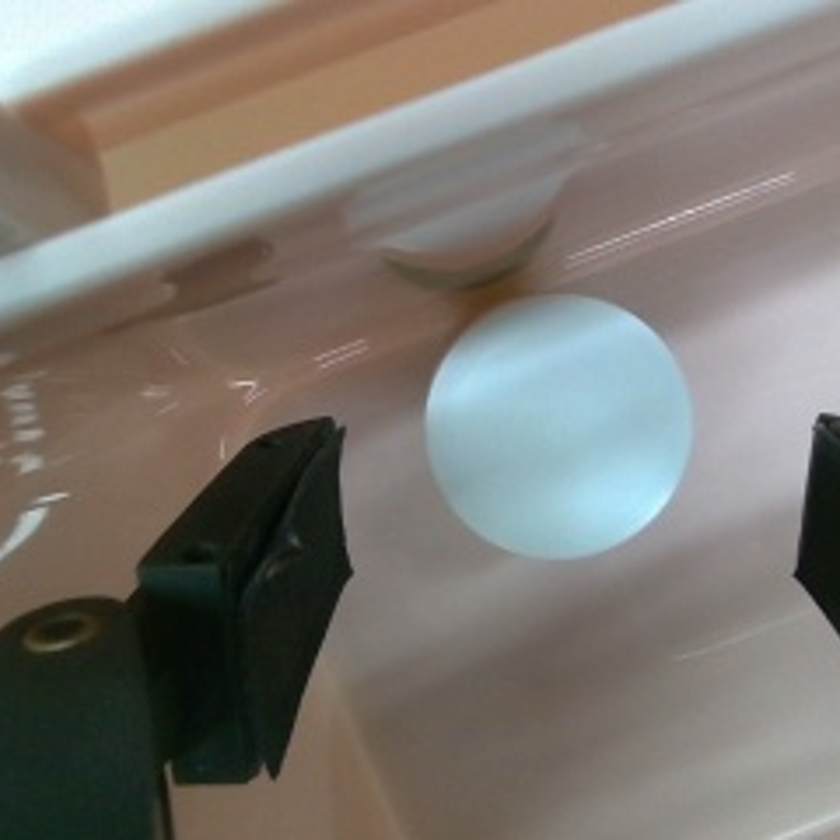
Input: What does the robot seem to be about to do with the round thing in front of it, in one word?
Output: Grasping
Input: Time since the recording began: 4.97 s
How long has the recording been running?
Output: The recording has been running for 4.97 s.
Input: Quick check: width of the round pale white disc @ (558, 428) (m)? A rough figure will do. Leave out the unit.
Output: 0.04
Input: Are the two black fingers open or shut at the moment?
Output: The black fingers are open, with a gap between them.
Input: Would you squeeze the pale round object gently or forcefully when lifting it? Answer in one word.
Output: Gently
